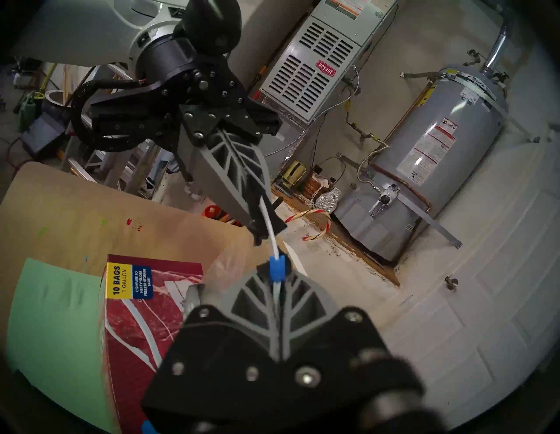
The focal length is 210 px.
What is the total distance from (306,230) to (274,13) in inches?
55.71

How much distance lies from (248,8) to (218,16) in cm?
139.0

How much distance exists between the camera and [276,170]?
142.8 cm

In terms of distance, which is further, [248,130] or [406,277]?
[406,277]

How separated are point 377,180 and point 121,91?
58.98 inches

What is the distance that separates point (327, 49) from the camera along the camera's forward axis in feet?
3.44

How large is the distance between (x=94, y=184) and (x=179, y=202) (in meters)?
1.15

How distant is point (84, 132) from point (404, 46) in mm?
2335

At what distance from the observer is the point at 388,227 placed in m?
1.35

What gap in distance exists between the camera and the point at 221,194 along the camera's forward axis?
127 mm

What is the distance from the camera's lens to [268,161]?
1431 millimetres

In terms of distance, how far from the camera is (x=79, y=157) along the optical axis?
1.16 meters

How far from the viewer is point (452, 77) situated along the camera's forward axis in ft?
3.77

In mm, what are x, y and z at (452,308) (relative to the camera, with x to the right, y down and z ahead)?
(929, 504, 962)

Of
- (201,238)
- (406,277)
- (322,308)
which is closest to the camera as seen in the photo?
(322,308)

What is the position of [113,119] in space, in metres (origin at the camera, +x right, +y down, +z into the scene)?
(-0.100, -0.057, 0.114)

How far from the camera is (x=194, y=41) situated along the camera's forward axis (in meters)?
0.12

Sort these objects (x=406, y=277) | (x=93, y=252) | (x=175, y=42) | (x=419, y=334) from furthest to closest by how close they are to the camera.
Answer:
1. (x=406, y=277)
2. (x=419, y=334)
3. (x=93, y=252)
4. (x=175, y=42)

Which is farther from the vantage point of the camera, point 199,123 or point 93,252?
point 93,252

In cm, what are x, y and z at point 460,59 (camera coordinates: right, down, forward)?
(162.7, -136.0, 142.5)

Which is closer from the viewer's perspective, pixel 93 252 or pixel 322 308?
pixel 322 308

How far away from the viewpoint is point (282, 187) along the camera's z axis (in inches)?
56.99

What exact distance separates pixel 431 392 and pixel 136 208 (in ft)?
4.27
